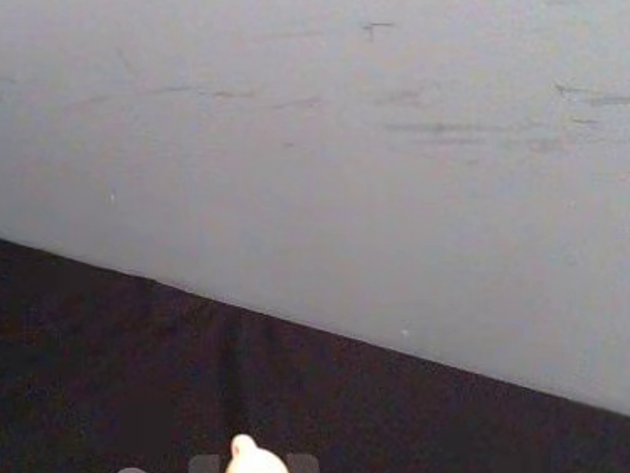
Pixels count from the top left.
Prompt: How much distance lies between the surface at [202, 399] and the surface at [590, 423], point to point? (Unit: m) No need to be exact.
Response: 0.23

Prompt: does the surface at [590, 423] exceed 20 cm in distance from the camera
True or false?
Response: True

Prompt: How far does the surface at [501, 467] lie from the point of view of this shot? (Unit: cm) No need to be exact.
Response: 36

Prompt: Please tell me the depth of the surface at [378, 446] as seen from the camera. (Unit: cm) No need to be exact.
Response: 38

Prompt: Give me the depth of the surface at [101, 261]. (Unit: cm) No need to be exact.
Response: 63

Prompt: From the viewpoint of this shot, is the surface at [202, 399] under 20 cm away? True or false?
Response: False

